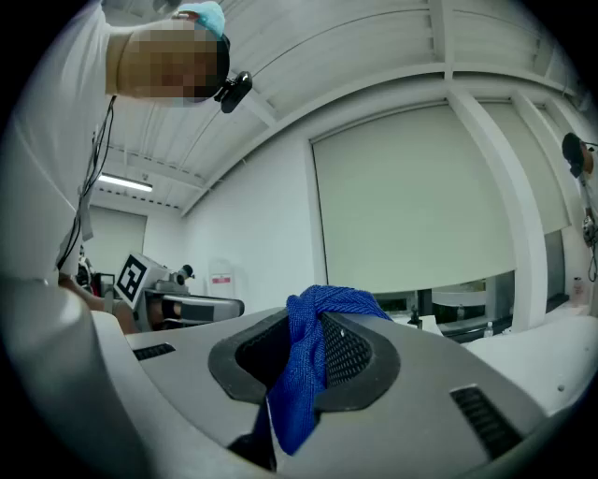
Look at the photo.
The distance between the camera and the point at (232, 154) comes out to 1.82 meters.
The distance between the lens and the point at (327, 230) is 1.19 meters.
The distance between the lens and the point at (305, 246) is 1.10 meters.
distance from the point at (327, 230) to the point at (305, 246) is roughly 0.25 meters
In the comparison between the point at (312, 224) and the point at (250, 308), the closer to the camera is the point at (312, 224).
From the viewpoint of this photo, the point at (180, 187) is 2.37 meters away.
